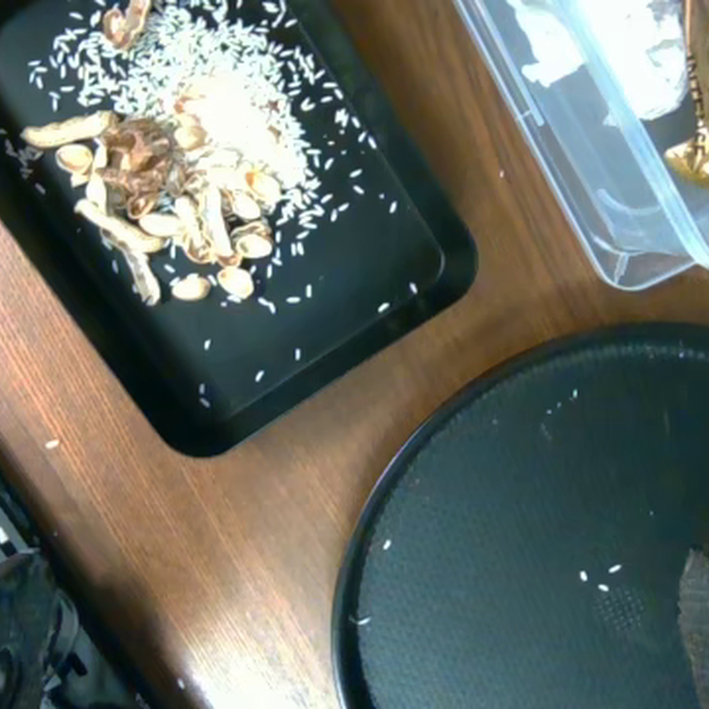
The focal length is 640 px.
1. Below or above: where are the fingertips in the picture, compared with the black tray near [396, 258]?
below
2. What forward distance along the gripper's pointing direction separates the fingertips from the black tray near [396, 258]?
27.4 cm
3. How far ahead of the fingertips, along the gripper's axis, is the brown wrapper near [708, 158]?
28.1 cm
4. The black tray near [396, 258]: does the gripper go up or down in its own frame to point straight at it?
down
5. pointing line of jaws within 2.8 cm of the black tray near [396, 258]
no
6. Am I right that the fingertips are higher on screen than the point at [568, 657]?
yes
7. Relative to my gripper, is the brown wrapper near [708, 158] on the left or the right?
right
